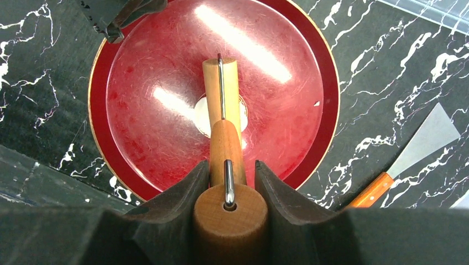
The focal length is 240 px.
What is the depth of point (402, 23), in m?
0.31
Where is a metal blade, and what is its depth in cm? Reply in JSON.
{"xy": [437, 132], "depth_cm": 37.3}
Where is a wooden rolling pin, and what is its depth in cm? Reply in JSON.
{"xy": [230, 226], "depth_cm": 8.0}
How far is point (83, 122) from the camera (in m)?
0.29
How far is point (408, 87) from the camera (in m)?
0.34
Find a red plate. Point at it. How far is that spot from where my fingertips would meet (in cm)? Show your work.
Where the fingertips would meet: pixel (222, 163), depth ≈ 14.9 cm
Red plate: pixel (147, 89), depth ≈ 28.9 cm
Ahead = object depth - fingertip depth = 28.9 - 14.9 = 14.0 cm
Right of the fingertips ≈ -9.8 cm
Down from the fingertips ≈ -7.2 cm
Straight-line distance = √(ahead² + right² + down²) = √(14.0² + (-9.8)² + (-7.2)²) = 18.5 cm
